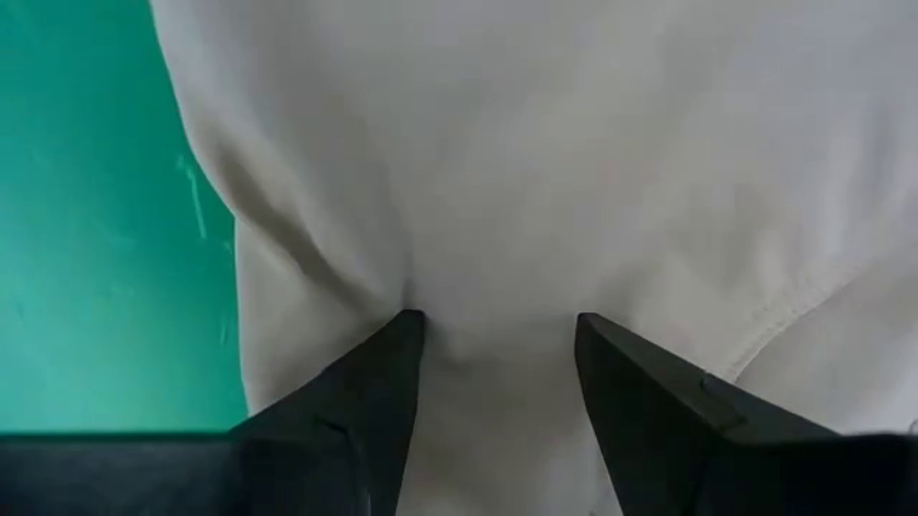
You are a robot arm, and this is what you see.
**How much more must the gripper move forward for its fingers to be level with the beige cloth at pixel (575,158) in millimetres? A rough figure will do.**
Approx. 8mm.

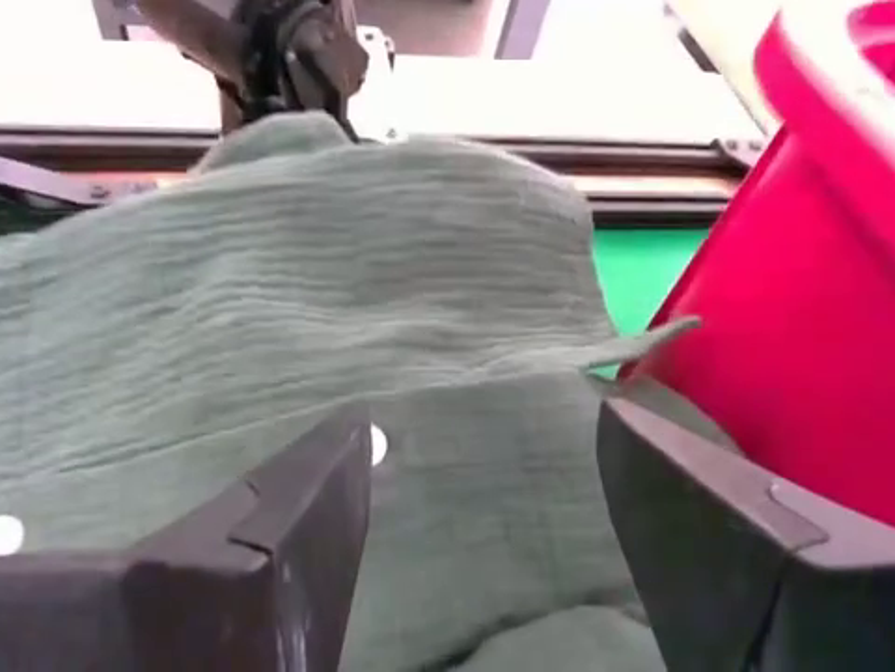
**How much more must the gripper move forward for its fingers to be level with the bin at pixel (873,280) in millimetres? A rough figure will do.**
Approx. 58mm.

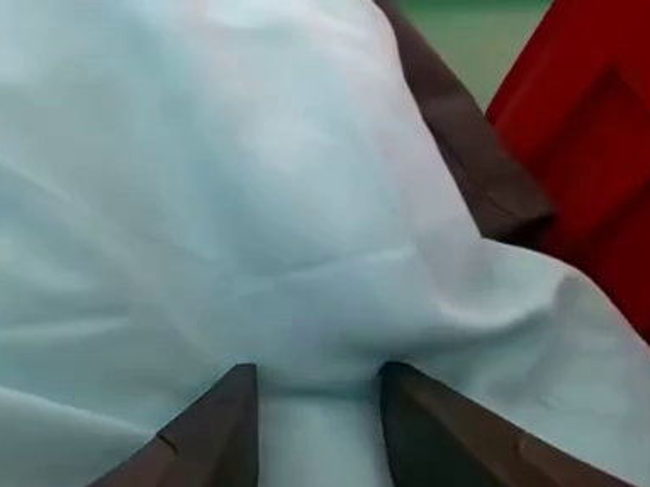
**How much more must the gripper move forward for its fingers to be level with the teal cloth at pixel (314,347) in millimetres? A rough figure will do.**
Approx. 7mm.

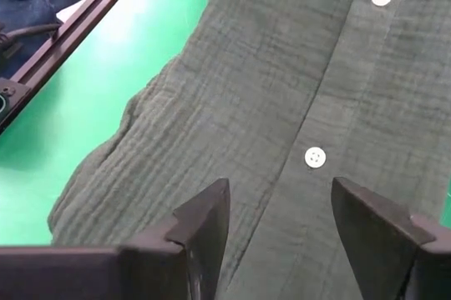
**How much more must the gripper move forward for its fingers to be level with the button placket at pixel (316,157) in millimetres? A rough figure will do.**
Approx. 37mm.

